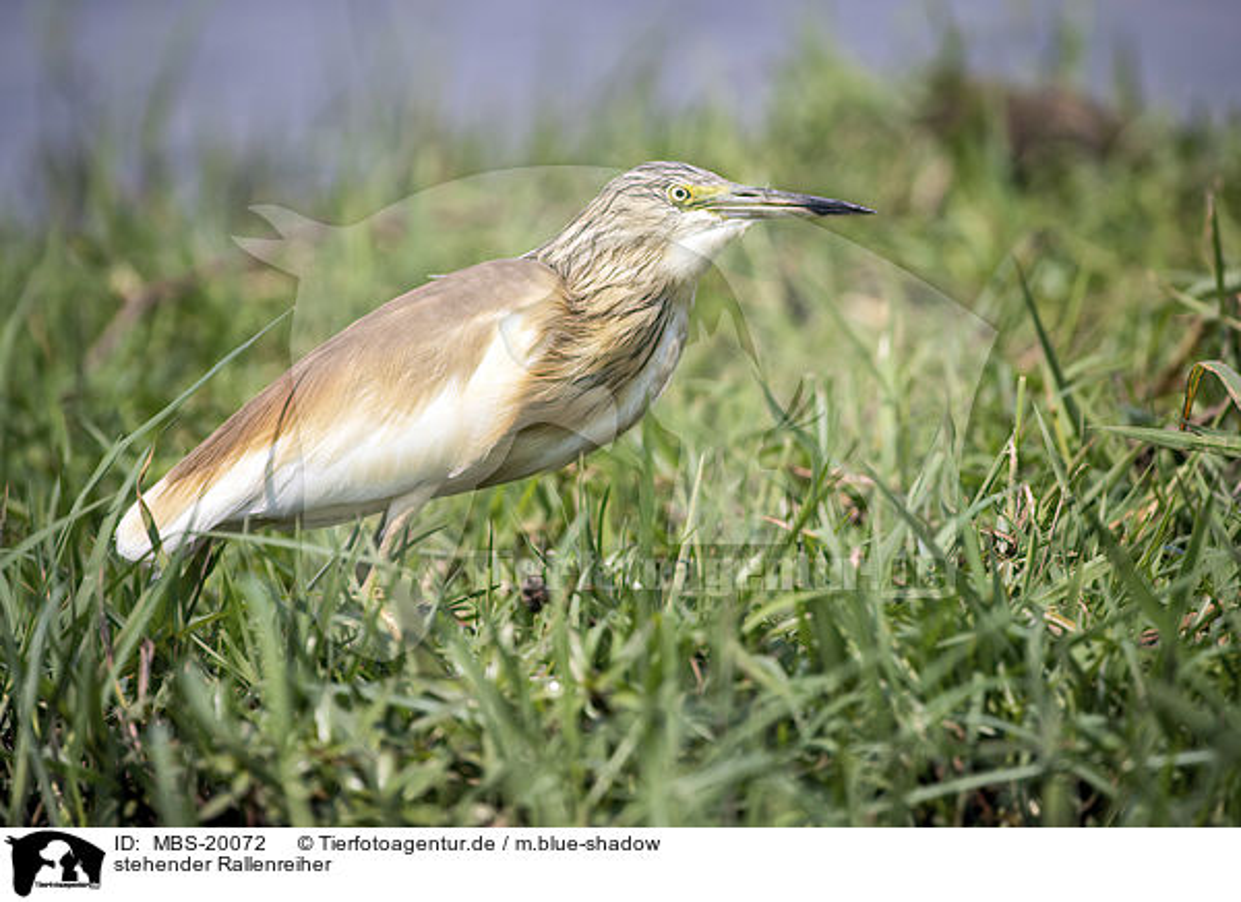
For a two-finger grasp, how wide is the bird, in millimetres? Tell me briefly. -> Width-wise, the bird comes in at 96 mm.
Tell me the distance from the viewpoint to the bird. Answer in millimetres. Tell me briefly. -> From the lens, the bird is about 786 mm away.
